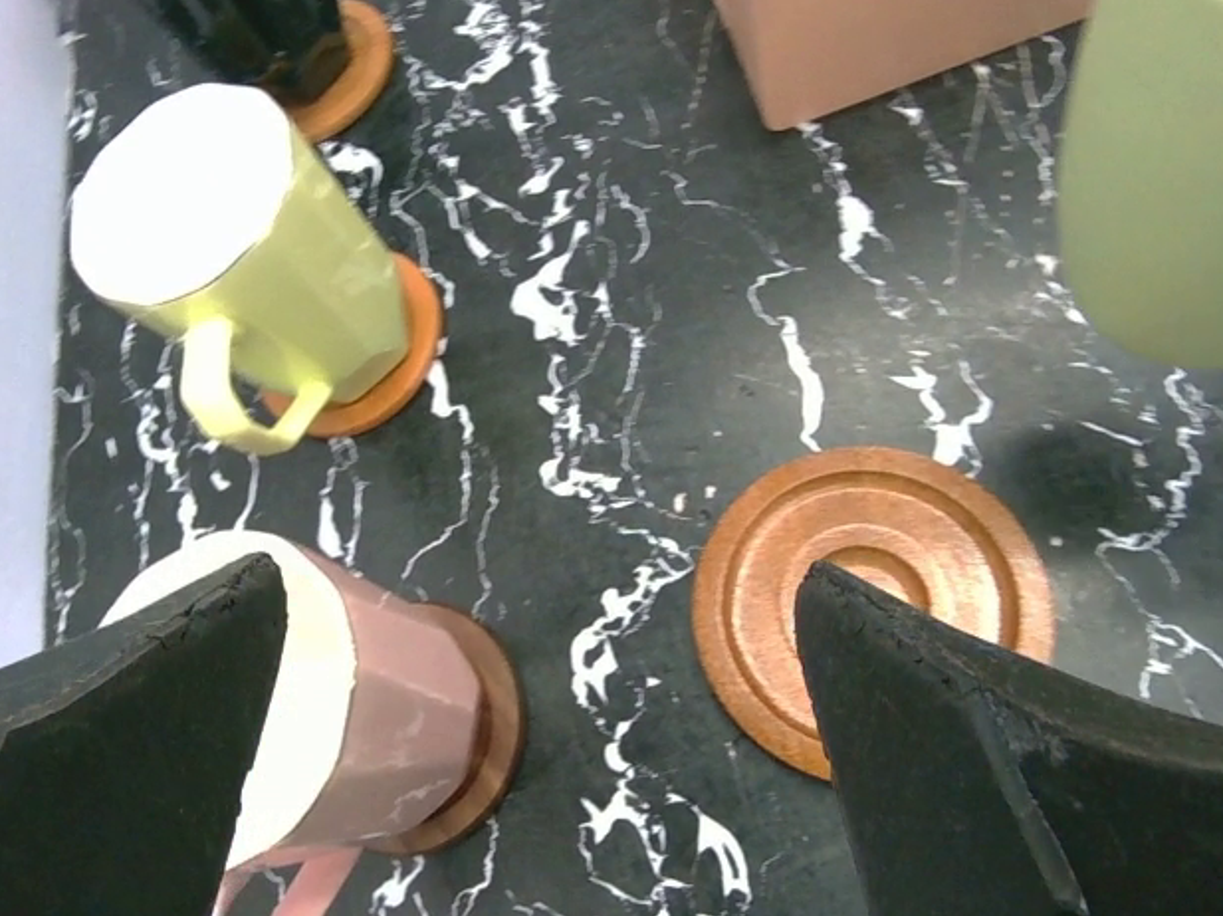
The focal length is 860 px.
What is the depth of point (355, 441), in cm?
36.7
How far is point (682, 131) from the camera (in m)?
0.366
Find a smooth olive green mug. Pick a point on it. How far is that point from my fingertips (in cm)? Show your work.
Where the fingertips would meet: at (537, 574), depth ≈ 14.9 cm
Smooth olive green mug: at (224, 244), depth ≈ 25.9 cm
Forward = object depth − fingertip depth = 25.9 − 14.9 = 11.0 cm
Right of the fingertips ≈ -9.7 cm
Down from the fingertips ≈ -8.7 cm
Total distance = √(forward² + right² + down²) = √(11.0² + (-9.7)² + (-8.7)²) = 17.1 cm
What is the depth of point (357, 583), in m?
0.242
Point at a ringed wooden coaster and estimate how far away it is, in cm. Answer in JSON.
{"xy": [867, 508], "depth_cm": 28.5}
